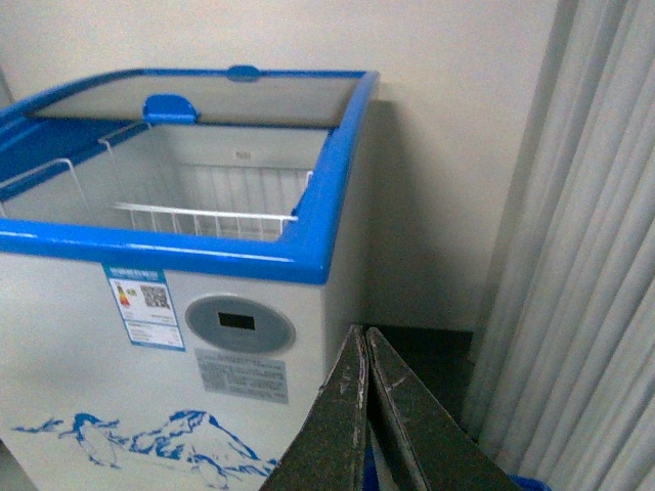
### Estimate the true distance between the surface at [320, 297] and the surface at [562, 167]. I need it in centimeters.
About 43 cm.

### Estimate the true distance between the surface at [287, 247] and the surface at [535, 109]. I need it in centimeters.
About 57 cm.

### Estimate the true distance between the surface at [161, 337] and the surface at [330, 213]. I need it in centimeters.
About 23 cm.

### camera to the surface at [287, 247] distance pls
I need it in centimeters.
About 37 cm.

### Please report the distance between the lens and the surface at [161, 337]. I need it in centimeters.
About 44 cm.

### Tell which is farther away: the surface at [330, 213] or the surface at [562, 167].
The surface at [562, 167].

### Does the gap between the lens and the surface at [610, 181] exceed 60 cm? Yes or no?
No.

